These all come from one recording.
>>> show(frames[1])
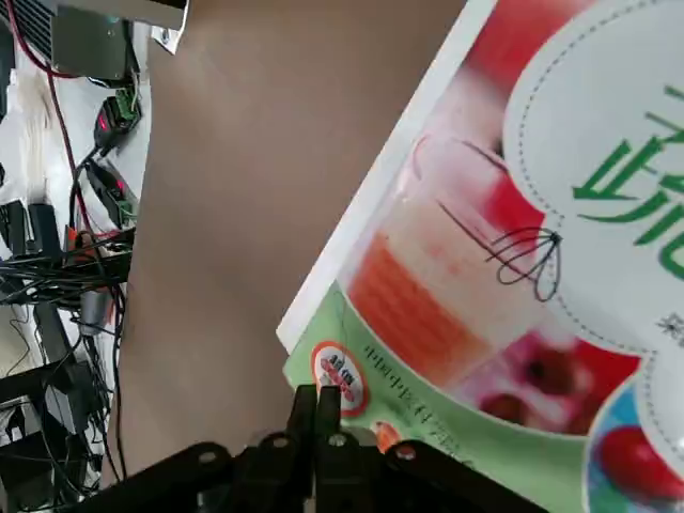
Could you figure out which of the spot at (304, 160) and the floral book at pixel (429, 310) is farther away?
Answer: the spot at (304, 160)
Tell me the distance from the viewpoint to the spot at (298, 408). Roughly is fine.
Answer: ~13 centimetres
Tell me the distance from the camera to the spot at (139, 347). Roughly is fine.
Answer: ~46 centimetres
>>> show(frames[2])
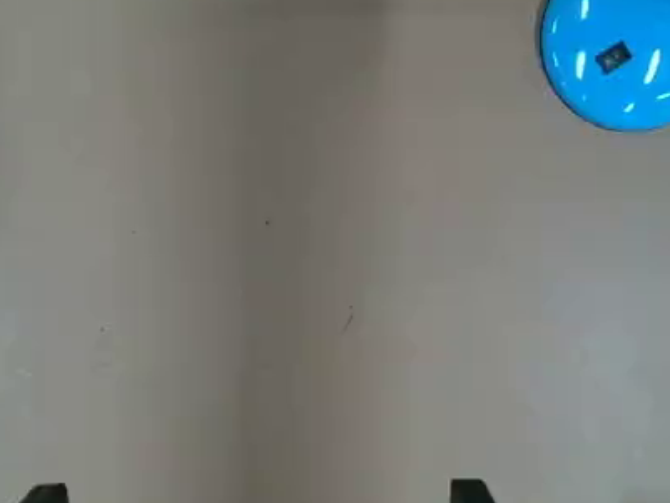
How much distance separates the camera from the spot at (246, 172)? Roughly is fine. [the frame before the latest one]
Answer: ~27 centimetres
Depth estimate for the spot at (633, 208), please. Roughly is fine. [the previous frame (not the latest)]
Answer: ~9 centimetres
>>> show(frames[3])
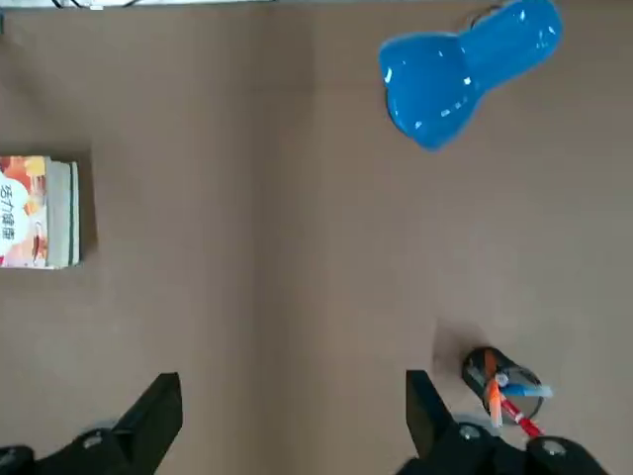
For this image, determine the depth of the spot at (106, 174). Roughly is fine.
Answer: ~64 centimetres
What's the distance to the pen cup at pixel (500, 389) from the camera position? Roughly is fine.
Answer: ~57 centimetres
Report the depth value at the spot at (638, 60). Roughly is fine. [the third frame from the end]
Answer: ~9 centimetres
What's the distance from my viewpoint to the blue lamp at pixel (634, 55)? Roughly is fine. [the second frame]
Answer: ~48 centimetres
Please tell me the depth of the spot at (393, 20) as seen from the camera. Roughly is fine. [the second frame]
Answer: ~49 centimetres
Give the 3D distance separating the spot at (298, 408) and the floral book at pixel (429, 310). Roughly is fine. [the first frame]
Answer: ~5 centimetres
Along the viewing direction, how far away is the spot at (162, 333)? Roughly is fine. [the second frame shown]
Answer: ~50 centimetres
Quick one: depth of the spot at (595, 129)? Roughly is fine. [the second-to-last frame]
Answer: ~50 centimetres
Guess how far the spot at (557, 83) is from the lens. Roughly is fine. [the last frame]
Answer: ~62 centimetres
